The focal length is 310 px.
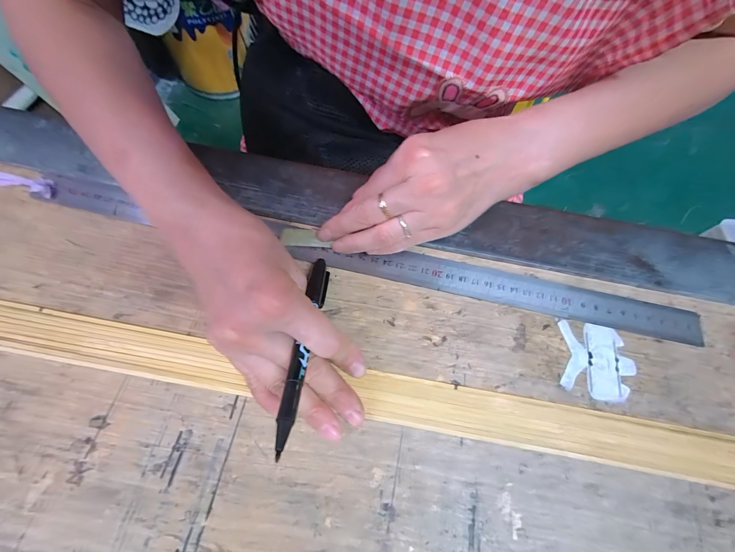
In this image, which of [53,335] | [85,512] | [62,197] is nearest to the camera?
[85,512]

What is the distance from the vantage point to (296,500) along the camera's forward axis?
0.179 m

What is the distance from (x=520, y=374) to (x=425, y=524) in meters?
0.111

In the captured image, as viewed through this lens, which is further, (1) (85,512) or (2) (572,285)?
(2) (572,285)

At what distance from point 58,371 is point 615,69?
1.459ft

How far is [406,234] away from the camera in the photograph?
21.1 centimetres

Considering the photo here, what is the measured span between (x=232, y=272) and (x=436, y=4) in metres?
0.197

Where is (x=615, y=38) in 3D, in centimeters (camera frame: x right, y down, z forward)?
(17.4, -16.6, 21.7)

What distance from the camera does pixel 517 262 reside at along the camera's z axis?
0.814ft

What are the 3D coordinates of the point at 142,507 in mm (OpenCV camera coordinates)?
(-126, 129, 173)

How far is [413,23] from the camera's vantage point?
0.194m

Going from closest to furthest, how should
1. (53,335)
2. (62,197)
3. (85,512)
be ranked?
(85,512) → (53,335) → (62,197)

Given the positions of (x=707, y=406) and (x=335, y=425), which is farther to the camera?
(x=707, y=406)

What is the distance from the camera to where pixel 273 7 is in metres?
0.221

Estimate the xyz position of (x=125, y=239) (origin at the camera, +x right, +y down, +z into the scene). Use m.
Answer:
(-0.186, -0.028, 0.238)

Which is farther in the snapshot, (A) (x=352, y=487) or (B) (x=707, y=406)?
(B) (x=707, y=406)

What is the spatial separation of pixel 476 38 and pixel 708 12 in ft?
0.405

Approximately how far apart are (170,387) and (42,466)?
2.94 inches

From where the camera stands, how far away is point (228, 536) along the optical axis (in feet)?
0.561

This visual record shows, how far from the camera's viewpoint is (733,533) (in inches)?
7.14

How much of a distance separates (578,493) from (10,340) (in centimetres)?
37.4

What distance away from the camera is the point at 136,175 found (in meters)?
0.197

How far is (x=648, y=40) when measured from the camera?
0.202 meters
